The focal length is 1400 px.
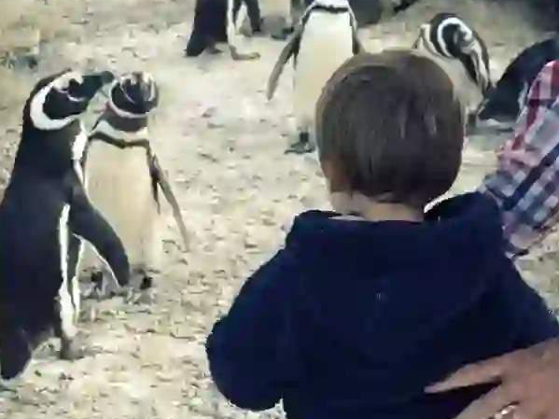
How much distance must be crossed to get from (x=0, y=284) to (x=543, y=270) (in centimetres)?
135

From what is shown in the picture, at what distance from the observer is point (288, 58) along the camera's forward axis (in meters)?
4.78

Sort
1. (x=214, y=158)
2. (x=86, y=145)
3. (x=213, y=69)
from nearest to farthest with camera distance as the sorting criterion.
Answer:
(x=86, y=145)
(x=214, y=158)
(x=213, y=69)

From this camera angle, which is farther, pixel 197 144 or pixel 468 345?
pixel 197 144

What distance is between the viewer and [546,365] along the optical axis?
1080 millimetres

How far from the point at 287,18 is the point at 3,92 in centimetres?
215

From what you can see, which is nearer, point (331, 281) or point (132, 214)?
point (331, 281)

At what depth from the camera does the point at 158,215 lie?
11.4 feet

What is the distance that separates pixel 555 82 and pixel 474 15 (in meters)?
4.58

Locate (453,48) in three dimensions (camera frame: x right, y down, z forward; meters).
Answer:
(0.56, -0.52, 4.57)

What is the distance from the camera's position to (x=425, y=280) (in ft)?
3.67

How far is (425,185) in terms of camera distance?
1.14 meters

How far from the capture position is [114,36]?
18.4ft

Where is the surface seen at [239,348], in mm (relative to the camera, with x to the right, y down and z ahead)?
(-33, 116, 1163)

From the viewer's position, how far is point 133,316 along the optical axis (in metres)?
3.17

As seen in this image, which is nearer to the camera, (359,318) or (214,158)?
(359,318)

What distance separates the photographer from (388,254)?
1114 mm

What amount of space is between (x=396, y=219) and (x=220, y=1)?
14.3ft

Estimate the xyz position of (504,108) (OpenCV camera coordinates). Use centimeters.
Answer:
(71, -32, 445)

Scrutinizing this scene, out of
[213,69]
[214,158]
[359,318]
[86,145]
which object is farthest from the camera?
[213,69]

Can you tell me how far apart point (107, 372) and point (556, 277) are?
3.76ft

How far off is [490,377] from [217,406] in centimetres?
166

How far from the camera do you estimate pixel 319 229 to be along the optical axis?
1116mm
